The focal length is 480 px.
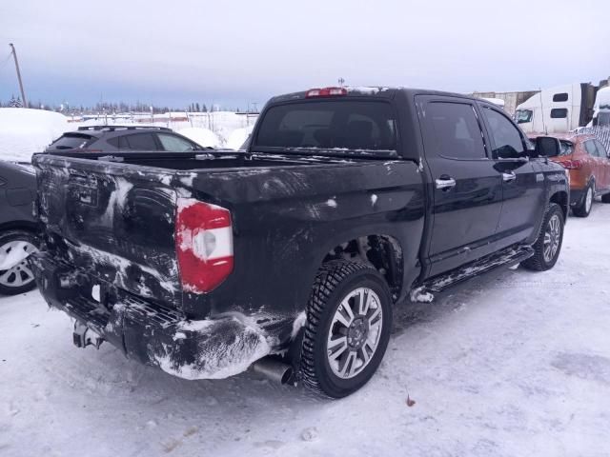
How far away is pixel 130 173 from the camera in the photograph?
2359mm

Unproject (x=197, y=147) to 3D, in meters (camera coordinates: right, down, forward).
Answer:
(-2.01, -1.53, 9.05)

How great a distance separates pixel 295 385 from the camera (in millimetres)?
2832

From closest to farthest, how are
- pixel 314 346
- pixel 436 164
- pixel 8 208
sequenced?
pixel 314 346 < pixel 436 164 < pixel 8 208

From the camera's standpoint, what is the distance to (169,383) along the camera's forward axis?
322cm

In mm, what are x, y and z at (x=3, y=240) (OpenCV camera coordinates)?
(-2922, 115, 4672)

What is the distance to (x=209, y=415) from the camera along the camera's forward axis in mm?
2883

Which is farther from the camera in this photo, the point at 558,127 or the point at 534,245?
the point at 558,127

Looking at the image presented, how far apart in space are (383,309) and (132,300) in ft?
5.22

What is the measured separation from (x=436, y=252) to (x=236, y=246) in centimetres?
193

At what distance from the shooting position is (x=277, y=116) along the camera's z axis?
4.34 m

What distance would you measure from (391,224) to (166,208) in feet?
4.92

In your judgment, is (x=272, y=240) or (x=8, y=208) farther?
(x=8, y=208)

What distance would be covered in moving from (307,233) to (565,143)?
8.68 meters

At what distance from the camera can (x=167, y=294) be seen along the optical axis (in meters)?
2.34

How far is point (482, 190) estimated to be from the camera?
4020 mm

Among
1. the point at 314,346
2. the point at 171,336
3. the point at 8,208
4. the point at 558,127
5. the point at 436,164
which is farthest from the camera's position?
the point at 558,127

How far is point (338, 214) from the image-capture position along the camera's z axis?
9.01 feet

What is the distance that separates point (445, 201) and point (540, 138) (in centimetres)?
202

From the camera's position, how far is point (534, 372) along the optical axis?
11.0ft

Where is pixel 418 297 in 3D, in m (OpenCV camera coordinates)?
(0.85, 0.52, 3.60)

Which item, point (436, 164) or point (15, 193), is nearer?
point (436, 164)

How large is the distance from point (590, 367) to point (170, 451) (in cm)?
290
